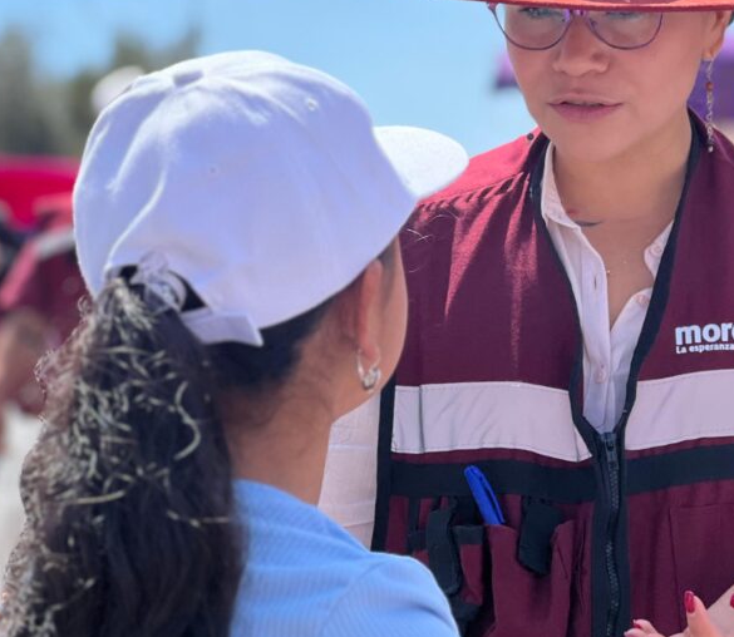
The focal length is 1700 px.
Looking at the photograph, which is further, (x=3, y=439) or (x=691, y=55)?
(x=3, y=439)

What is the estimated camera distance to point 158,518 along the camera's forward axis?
124 centimetres

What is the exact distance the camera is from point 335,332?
1.41 meters

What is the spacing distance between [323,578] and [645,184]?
979mm

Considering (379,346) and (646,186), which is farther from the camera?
(646,186)

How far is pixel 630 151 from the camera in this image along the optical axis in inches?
81.9

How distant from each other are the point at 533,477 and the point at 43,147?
42527 mm

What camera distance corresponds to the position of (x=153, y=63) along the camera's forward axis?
4092cm

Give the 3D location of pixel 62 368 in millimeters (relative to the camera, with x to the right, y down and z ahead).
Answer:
(-237, 38, 1342)

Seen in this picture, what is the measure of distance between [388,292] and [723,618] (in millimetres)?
628

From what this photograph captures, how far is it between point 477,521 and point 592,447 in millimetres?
165

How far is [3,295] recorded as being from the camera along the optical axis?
583cm

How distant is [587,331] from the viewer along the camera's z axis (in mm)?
2042

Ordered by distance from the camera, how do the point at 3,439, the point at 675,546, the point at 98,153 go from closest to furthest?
the point at 98,153, the point at 675,546, the point at 3,439

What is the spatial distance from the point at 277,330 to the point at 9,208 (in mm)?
9052

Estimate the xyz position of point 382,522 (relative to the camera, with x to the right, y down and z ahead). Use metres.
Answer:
(0.02, 0.25, 2.08)

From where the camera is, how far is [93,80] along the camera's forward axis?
1704 inches

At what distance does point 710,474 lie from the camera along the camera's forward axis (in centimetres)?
196

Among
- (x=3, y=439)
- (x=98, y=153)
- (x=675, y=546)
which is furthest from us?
(x=3, y=439)

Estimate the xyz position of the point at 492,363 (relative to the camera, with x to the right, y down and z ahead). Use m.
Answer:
(0.15, 0.05, 2.03)

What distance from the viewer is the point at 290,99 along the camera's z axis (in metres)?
1.35

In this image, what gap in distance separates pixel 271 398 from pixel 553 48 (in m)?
0.83

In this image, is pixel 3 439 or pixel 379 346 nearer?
pixel 379 346
